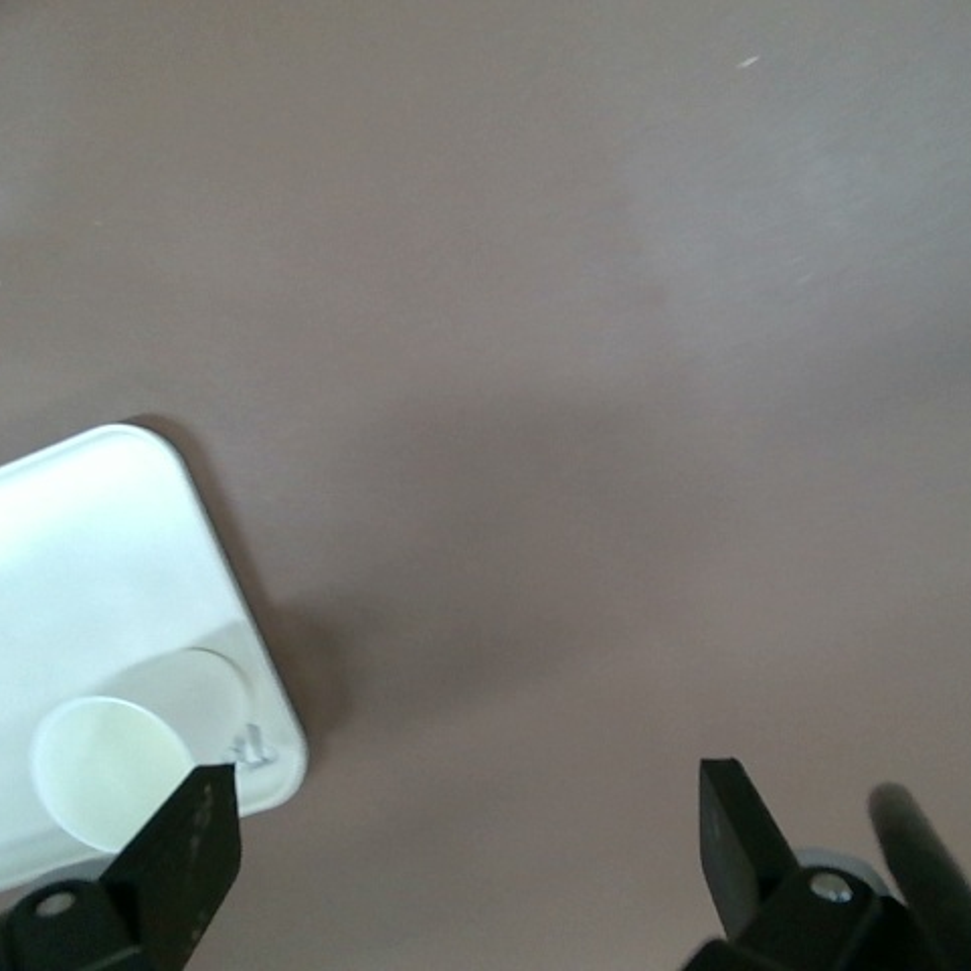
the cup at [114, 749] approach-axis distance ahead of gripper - 25.3 centimeters
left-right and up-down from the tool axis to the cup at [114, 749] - Left by 20.9 centimeters; down by 11.3 centimeters
